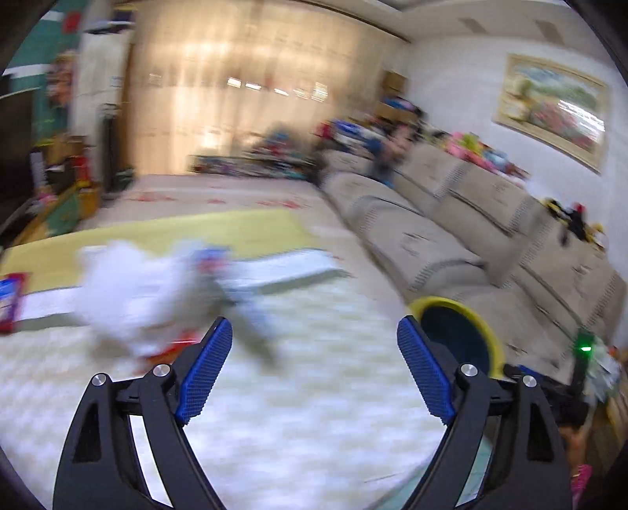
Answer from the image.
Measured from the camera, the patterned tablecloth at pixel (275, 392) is 210 mm away.
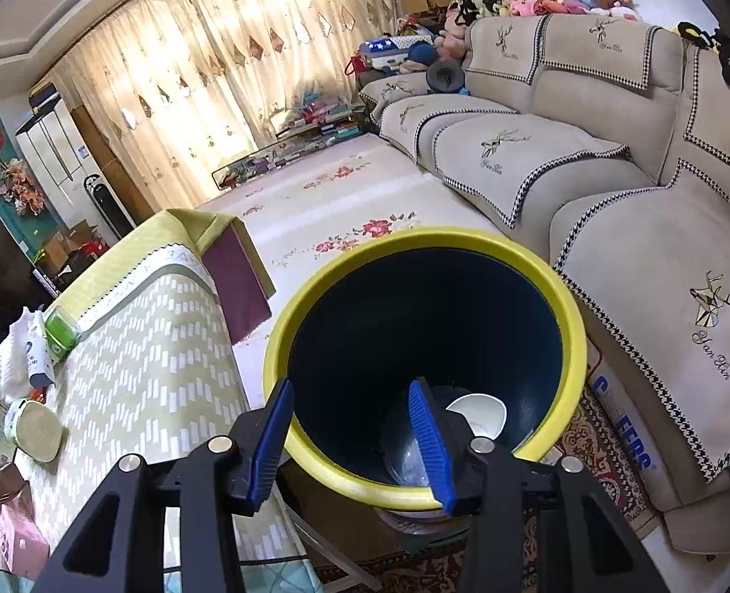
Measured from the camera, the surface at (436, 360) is 349 mm away.
